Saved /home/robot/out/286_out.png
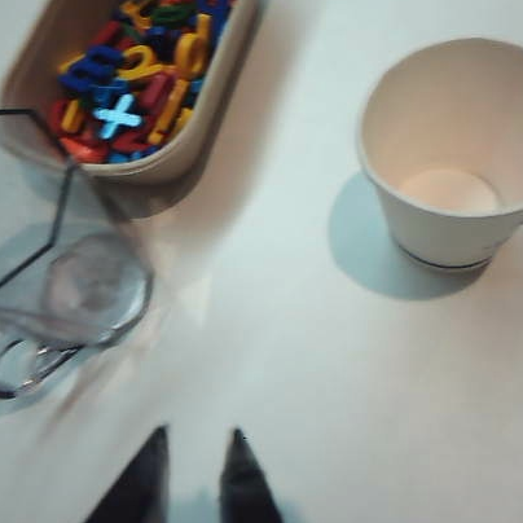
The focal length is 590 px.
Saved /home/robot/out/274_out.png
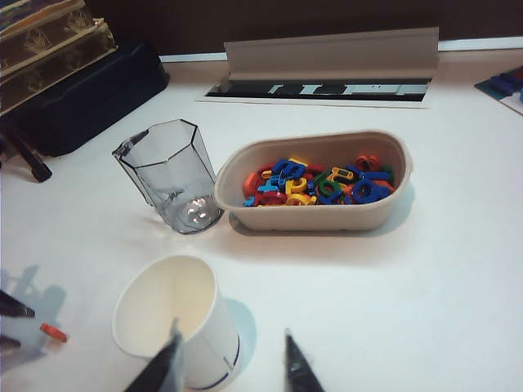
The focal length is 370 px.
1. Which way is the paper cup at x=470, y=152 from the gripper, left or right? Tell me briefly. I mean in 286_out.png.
Right, judging by the image.
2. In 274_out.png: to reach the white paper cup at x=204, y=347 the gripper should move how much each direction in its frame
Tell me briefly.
Move 31 mm left, 120 mm down and 85 mm forward.
